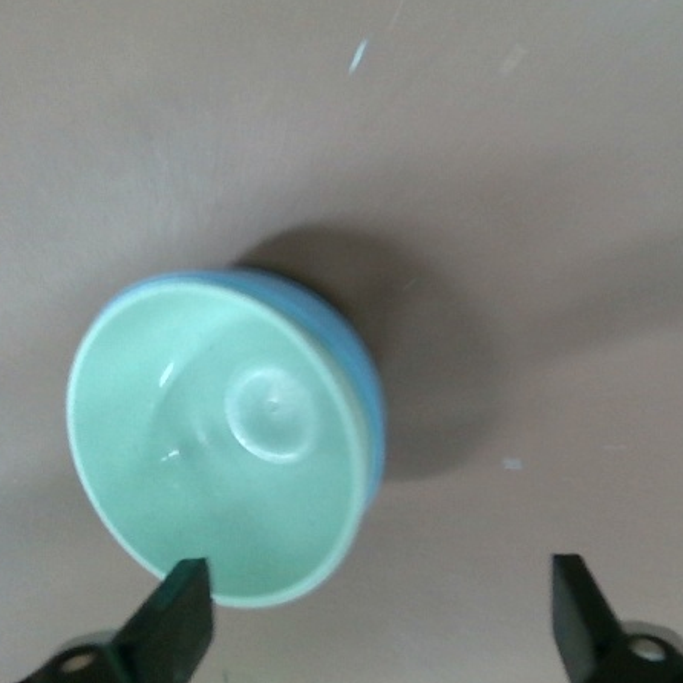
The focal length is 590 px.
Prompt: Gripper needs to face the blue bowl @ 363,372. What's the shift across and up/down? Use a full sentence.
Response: The in-plane displacement between the gripper axis and the blue bowl @ 363,372 amounts to 1.2 centimetres left and 4.2 centimetres up.

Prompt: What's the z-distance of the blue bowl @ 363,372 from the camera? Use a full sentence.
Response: As far as I can tell, the blue bowl @ 363,372 is 24.1 centimetres from the camera.

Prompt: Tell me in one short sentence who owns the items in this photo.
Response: I can't tell who owns them from the photo.

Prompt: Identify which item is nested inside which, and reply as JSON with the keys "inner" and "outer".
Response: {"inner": "mint green bowl", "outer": "blue bowl"}

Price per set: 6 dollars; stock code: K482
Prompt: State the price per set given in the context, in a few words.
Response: 6 dollars

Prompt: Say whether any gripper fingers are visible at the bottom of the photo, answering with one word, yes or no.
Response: Yes

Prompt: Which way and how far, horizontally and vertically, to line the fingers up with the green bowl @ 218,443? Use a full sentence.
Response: You point straight at the green bowl @ 218,443 after moving 8.4 centimetres left and 0.4 centimetres up.

